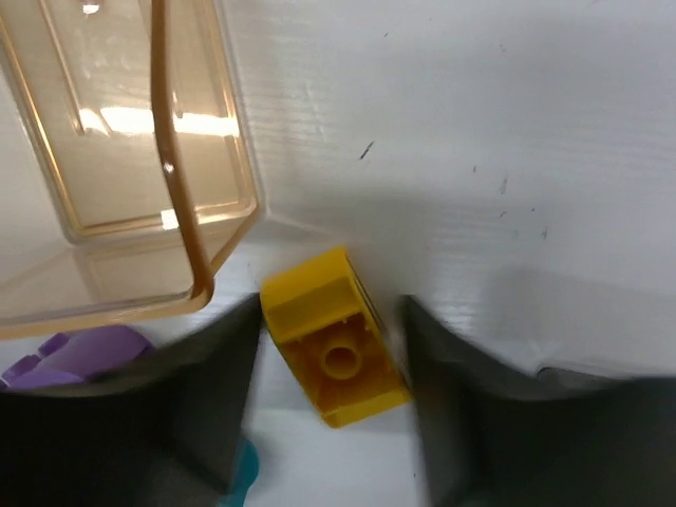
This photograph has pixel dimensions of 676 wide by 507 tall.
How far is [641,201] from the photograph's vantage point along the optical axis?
0.135 metres

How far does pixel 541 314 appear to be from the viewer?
0.489 feet

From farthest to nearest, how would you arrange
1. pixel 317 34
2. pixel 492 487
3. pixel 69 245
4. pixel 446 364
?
pixel 69 245 > pixel 317 34 > pixel 446 364 > pixel 492 487

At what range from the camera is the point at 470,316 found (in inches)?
5.91

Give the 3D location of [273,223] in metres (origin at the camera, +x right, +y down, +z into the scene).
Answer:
(-0.025, -0.009, 0.142)

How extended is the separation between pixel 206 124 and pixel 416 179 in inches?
2.76

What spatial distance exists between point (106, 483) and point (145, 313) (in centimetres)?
3.3

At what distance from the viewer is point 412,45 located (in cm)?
12.3

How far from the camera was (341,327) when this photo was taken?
0.436ft

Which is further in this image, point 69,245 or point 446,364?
point 69,245

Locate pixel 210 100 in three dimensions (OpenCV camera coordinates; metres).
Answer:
(-0.043, -0.047, 0.130)

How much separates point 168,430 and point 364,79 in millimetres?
107

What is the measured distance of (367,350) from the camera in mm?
135

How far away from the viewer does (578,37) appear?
0.398 ft

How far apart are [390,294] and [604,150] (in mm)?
84

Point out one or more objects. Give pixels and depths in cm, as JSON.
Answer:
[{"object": "yellow brick", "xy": [336, 354], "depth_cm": 13.7}]

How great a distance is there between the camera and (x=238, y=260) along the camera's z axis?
146mm
